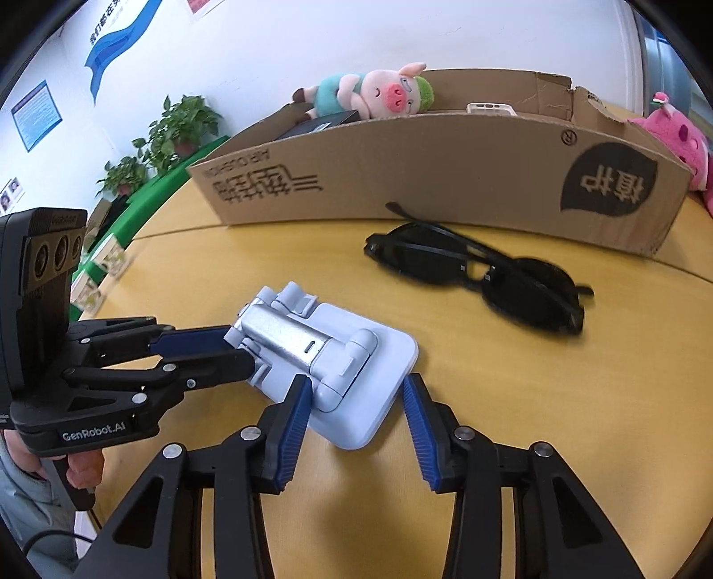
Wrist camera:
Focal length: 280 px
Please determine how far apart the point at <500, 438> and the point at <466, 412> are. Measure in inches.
~0.8 inches

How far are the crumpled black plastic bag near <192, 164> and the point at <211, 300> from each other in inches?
I don't see the crumpled black plastic bag anywhere in the frame.

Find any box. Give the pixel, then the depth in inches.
<446, 165>, 5.5 inches

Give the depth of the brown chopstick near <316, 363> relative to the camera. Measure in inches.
This photo doesn't show any brown chopstick.

